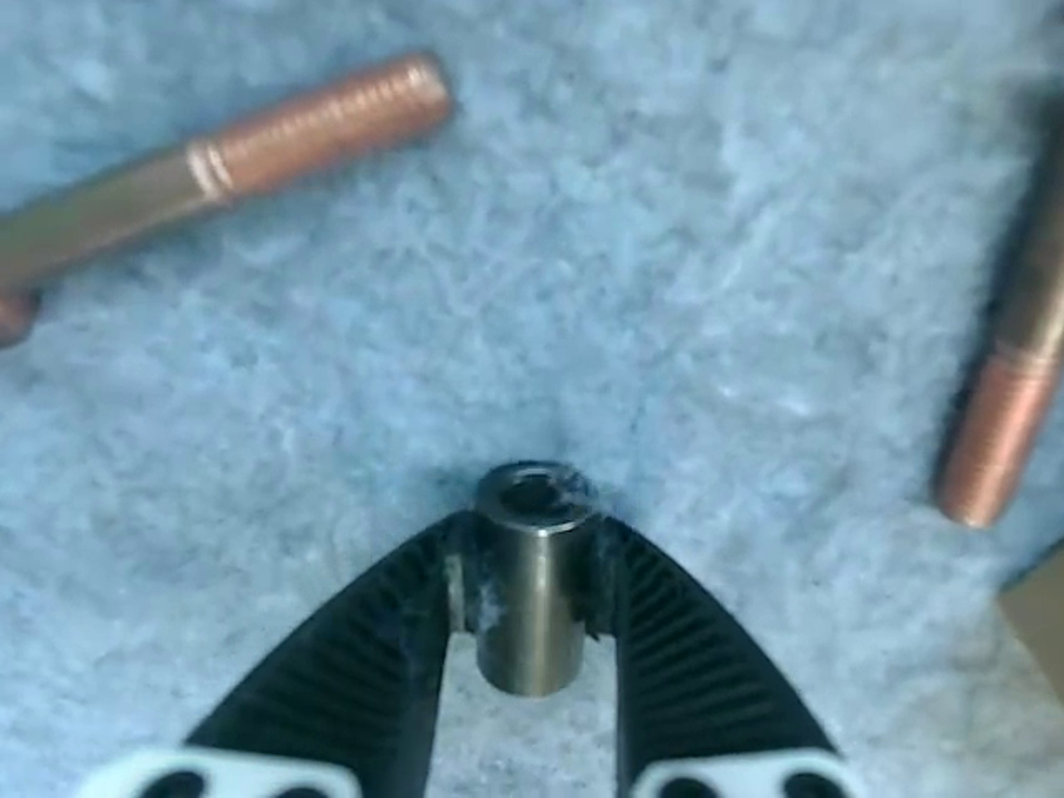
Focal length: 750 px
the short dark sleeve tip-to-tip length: 4 centimetres
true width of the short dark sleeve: 2 centimetres
